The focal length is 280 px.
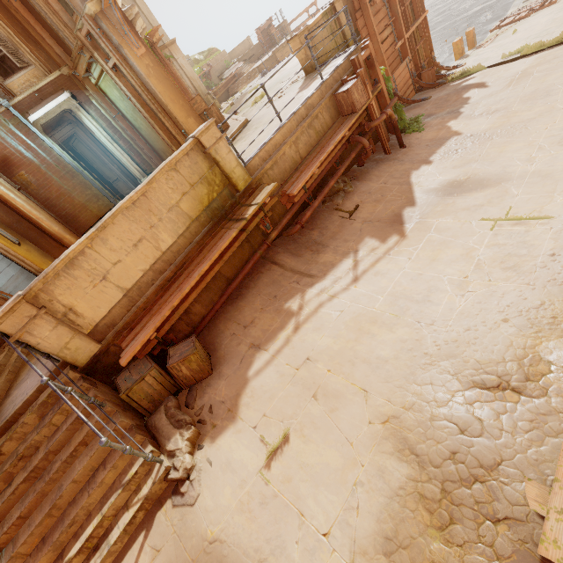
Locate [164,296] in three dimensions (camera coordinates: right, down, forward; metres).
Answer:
(-2.33, 0.31, 5.63)

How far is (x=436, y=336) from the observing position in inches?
163

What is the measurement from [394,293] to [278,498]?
143 inches

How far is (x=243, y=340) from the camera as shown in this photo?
5621 millimetres

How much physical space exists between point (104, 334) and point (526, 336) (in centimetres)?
665

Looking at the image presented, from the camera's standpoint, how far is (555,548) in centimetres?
221

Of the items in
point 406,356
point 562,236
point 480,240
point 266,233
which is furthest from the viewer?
point 266,233

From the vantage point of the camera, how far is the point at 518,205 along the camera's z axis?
545 cm

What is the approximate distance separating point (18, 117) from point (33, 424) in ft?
32.9

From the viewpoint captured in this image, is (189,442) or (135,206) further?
(135,206)

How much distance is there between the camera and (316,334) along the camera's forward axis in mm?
5031

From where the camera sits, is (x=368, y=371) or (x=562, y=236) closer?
(x=368, y=371)

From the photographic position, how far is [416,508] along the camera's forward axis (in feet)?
9.39

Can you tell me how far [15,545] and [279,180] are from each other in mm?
7904

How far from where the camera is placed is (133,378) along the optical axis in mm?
4938

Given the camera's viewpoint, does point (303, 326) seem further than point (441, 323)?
Yes

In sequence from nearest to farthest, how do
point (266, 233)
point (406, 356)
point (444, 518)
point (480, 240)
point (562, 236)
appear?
1. point (444, 518)
2. point (406, 356)
3. point (562, 236)
4. point (480, 240)
5. point (266, 233)

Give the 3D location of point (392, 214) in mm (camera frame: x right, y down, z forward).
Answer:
(2744, -1659, 6941)

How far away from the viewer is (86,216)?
425 inches

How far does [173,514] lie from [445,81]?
17357mm

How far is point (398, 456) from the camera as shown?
3.25 m

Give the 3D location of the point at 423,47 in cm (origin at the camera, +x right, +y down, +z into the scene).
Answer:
(705, -1158, 1396)

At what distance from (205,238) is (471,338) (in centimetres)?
517
